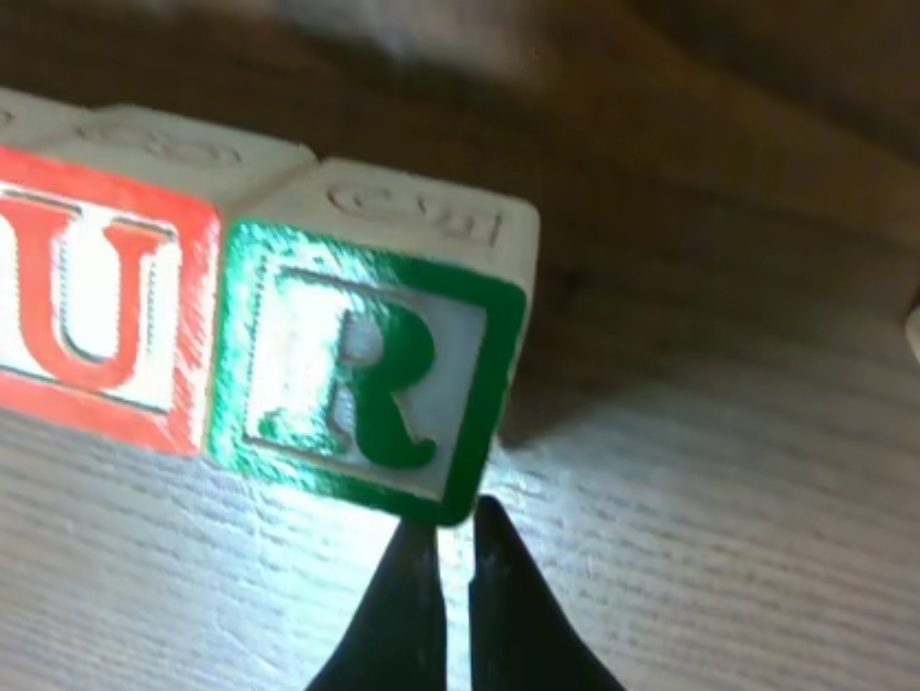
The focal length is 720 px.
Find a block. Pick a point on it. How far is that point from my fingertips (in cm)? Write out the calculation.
Where the fingertips would meet: at (432, 562), depth ≈ 9.5 cm
Block: at (379, 258), depth ≈ 6.7 cm
Forward = object depth - fingertip depth = 6.7 - 9.5 = -2.8 cm
Right of the fingertips ≈ -0.5 cm
Down from the fingertips ≈ -3.9 cm
Total distance = √(forward² + right² + down²) = √((-2.8)² + (-0.5)² + (-3.9)²) = 4.8 cm
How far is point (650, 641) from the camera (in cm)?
11.5
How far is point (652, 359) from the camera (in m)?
0.098
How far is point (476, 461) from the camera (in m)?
0.072
